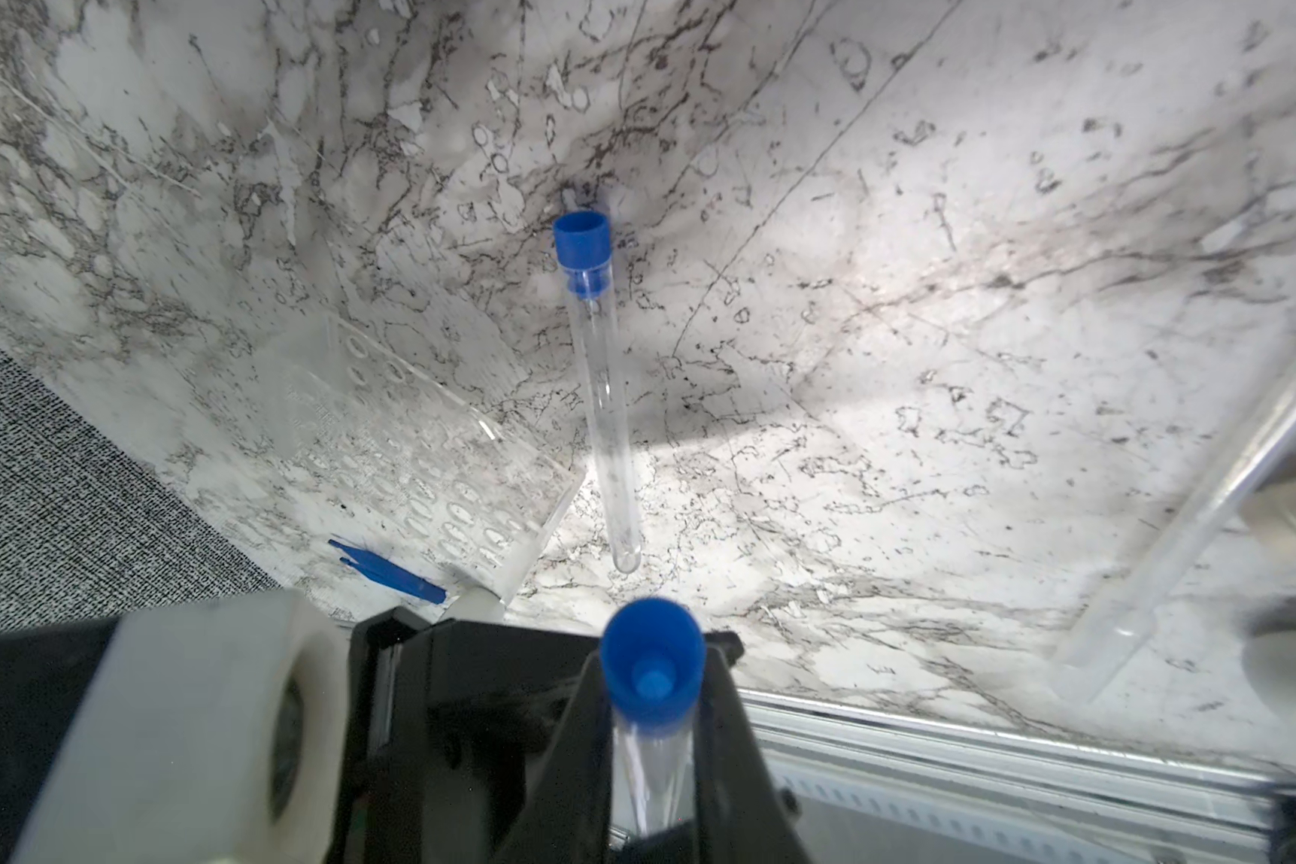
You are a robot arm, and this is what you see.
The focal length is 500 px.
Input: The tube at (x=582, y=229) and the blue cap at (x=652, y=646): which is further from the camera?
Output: The tube
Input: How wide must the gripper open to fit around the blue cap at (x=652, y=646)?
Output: 1.6 cm
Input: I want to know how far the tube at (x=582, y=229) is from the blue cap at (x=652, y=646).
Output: 9.8 cm
